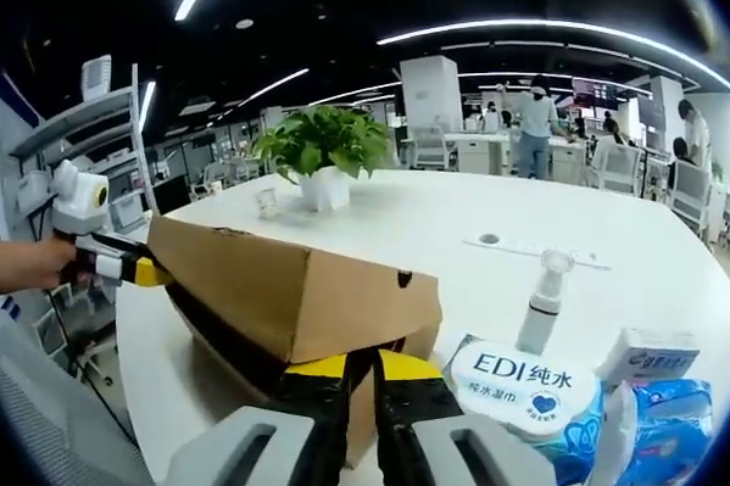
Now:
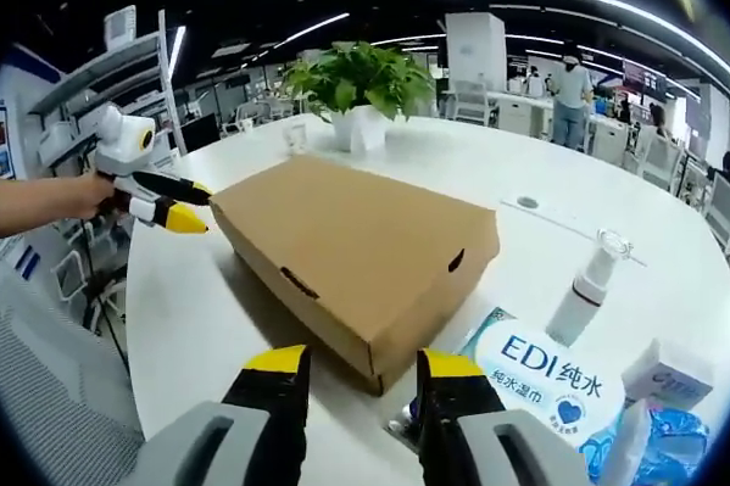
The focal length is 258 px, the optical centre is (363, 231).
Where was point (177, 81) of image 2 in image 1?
[147, 138]
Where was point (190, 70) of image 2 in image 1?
[159, 127]
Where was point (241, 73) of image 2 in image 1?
[207, 132]
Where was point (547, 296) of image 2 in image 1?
[516, 318]
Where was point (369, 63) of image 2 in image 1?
[331, 125]
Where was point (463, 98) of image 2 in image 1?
[422, 143]
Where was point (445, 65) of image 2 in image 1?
[402, 112]
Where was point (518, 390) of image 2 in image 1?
[493, 394]
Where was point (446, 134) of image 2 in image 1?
[408, 184]
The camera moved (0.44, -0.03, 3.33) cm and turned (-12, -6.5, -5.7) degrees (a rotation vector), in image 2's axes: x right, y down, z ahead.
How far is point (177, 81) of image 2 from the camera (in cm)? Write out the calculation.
Match in image 1: (147, 138)
Lens distortion: too large to triangulate
Estimated depth: about 420.4 cm
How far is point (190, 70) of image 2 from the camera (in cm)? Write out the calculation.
Match in image 1: (159, 127)
Lens distortion: too large to triangulate
Estimated depth: about 425.2 cm
